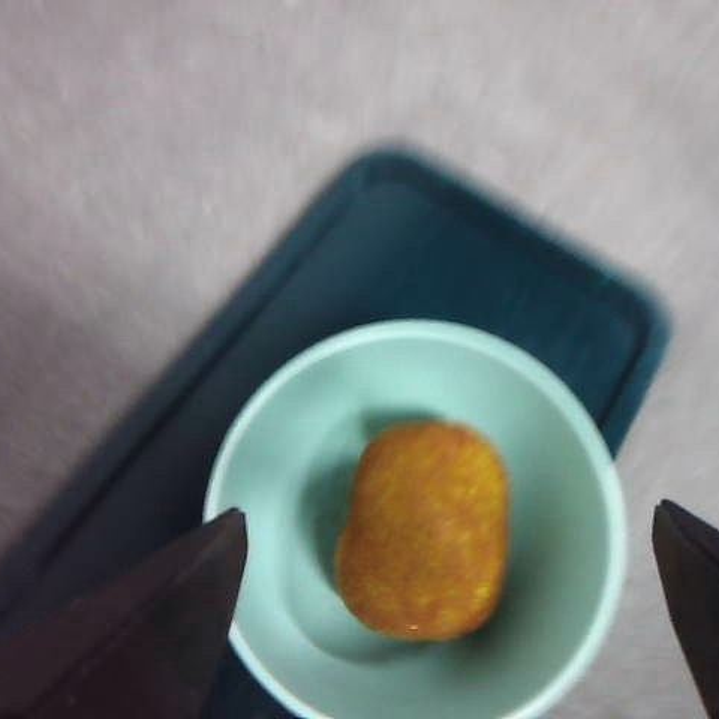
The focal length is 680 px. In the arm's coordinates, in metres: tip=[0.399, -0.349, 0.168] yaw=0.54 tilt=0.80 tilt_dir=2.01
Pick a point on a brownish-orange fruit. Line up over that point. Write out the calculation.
Brownish-orange fruit: pixel (420, 528)
Going straight down, the gripper lands at: (428, 585)
Error right in the image: about -0.003 m
Error up in the image: about 0.017 m
Image right, in the arm's axes = (cos(yaw), sin(yaw)) = (cos(0.54), sin(0.54)) = (0.858, 0.514)
Image up, in the arm's axes = (-sin(yaw), cos(yaw)) = (-0.514, 0.858)
Move = error right * image right + error up * image up = -0.003 * (0.858, 0.514) + 0.017 * (-0.514, 0.858) = (-0.011, 0.013) m
Target = tip + move = (0.399, -0.349) + (-0.011, 0.013) = (0.388, -0.336) m
Length of the move = sqrt((-0.011)^2 + 0.013^2) = 0.017 m
Lined up before the move (within 0.02 m)? 0.017 < 0.02, so yes
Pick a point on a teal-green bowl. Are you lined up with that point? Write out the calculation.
Teal-green bowl: pixel (560, 451)
Going straight down, the gripper lands at: (428, 585)
Error right in the image: about 0.044 m
Error up in the image: about 0.045 m
Image right, in the arm's axes = (cos(yaw), sin(yaw)) = (cos(0.54), sin(0.54)) = (0.858, 0.514)
Image up, in the arm's axes = (-sin(yaw), cos(yaw)) = (-0.514, 0.858)
Move = error right * image right + error up * image up = 0.044 * (0.858, 0.514) + 0.045 * (-0.514, 0.858) = (0.015, 0.061) m
Target = tip + move = (0.399, -0.349) + (0.015, 0.061) = (0.414, -0.288) m
Length of the move = sqrt(0.015^2 + 0.061^2) = 0.063 m
Lined up (within 0.02 m)? 0.063 >= 0.02, so no
